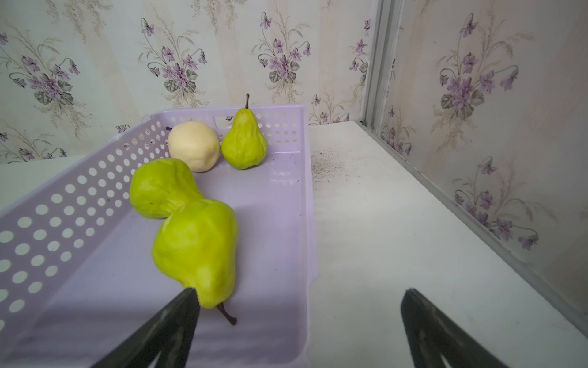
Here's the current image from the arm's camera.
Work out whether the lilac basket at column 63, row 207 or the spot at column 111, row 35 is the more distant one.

the spot at column 111, row 35

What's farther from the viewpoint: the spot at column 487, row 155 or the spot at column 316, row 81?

the spot at column 316, row 81

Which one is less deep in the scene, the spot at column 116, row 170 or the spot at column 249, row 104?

the spot at column 116, row 170

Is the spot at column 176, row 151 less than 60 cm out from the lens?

yes

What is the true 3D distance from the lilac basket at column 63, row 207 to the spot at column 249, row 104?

39.1 cm

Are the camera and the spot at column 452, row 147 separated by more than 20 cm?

yes

